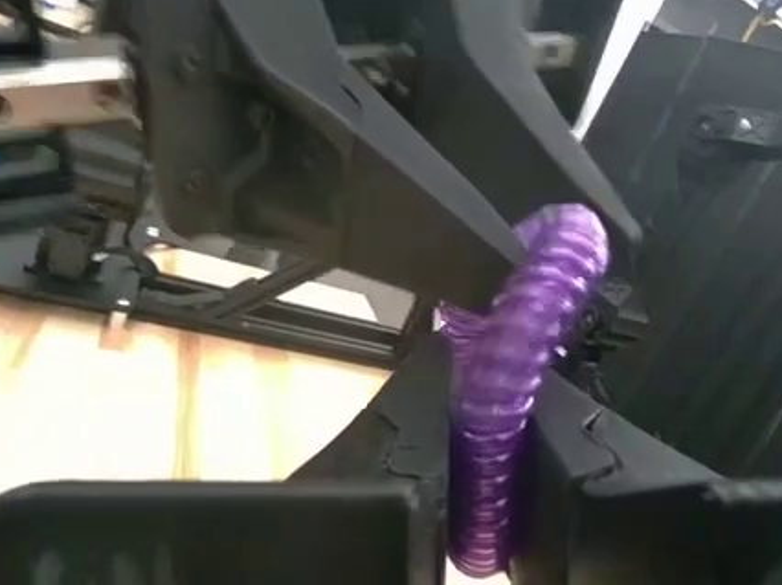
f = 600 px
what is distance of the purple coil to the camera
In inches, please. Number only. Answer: 3.0
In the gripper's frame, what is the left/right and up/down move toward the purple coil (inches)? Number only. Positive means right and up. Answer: [0.1, 0.8]
